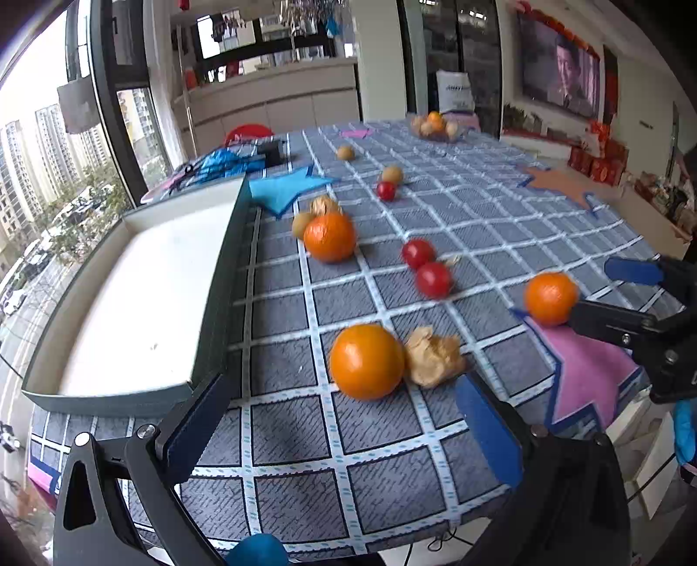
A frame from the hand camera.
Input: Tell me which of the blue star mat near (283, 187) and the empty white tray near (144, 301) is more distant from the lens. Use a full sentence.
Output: In terms of distance to the camera, between the blue star mat near (283, 187) and the empty white tray near (144, 301) the larger belongs to the blue star mat.
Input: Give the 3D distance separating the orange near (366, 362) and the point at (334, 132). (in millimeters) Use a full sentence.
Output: The orange near (366, 362) and the point at (334, 132) sit about 635 millimeters from each other.
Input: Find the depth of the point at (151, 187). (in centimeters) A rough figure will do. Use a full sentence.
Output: Looking through the camera, the point at (151, 187) is about 114 centimeters away.
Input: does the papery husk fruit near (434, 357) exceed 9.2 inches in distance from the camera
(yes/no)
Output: no
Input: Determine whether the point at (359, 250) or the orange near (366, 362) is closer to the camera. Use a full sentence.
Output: For the point at (359, 250) versus the orange near (366, 362), closer to the camera is the orange near (366, 362).
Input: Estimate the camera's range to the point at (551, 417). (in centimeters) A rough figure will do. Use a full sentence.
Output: In camera coordinates, the point at (551, 417) has a depth of 10 centimeters.
